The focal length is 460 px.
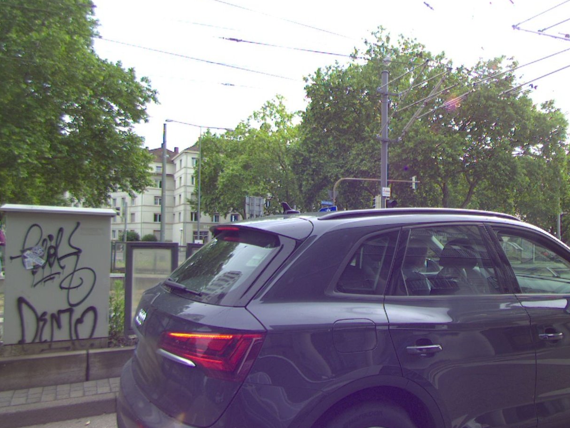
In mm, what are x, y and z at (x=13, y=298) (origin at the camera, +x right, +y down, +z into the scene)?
(-2268, 694, 4224)

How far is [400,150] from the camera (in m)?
36.4

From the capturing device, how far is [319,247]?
7.43ft

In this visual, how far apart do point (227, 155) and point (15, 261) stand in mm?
61048

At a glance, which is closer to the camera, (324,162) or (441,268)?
(441,268)

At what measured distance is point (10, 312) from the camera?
421 centimetres

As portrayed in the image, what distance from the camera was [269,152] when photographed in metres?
57.6

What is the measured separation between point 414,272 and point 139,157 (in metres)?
35.0

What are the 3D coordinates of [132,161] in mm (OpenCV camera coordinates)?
(-10400, -3443, 33982)

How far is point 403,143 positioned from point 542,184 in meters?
15.2

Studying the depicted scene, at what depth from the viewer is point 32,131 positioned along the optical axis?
27.7 m

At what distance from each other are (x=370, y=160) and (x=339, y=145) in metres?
5.63

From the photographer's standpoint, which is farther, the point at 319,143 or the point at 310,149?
the point at 319,143

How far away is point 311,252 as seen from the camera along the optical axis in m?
2.22

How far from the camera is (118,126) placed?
38.9 metres

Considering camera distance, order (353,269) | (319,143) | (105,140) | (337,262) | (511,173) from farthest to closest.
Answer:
(319,143) > (511,173) > (105,140) > (353,269) > (337,262)

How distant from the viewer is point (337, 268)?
7.36ft

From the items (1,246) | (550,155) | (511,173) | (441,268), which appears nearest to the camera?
(441,268)

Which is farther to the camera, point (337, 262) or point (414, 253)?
point (414, 253)

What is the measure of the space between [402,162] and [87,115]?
22957 mm

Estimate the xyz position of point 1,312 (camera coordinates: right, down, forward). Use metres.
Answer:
(-2.33, 0.79, 4.16)

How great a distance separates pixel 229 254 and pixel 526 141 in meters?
51.3

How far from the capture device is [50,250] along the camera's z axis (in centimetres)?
436
